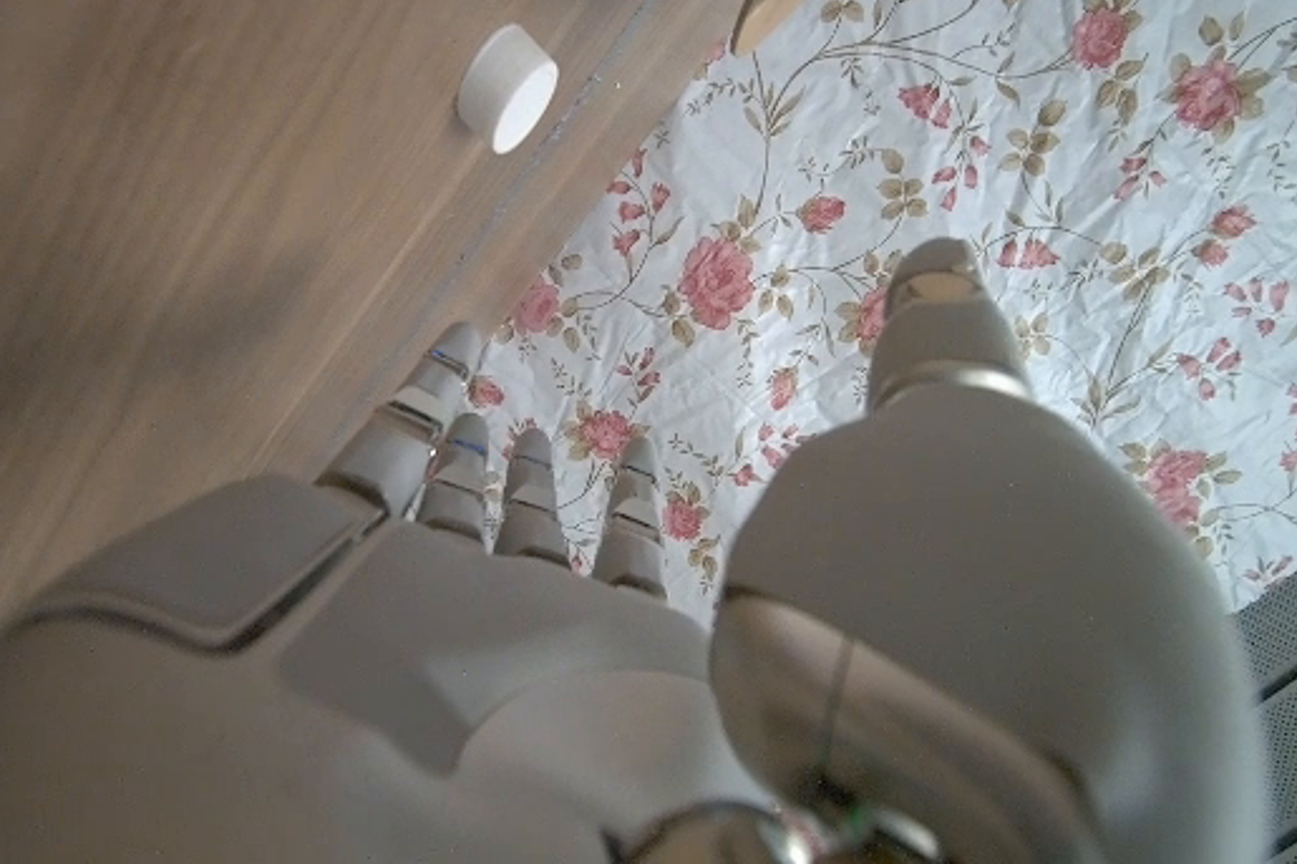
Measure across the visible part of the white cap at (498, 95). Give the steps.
Physical size ≈ 3.6 cm
Endpoints: (469, 126), (543, 51)
Apparent size = √((543 − 469)² + (126 − 51)²) = 105 px
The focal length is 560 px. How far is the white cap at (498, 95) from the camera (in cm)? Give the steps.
Distance = focal length × physical size ÷ apparent size = 560 × 3.6 ÷ 105 = 19.2 cm
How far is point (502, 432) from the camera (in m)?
0.65
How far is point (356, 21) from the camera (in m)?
0.14
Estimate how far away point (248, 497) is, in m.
0.08
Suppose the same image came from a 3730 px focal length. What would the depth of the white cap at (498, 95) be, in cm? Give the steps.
Distance = focal length × physical size ÷ apparent size = 3730 × 3.6 ÷ 105 = 127.9 cm
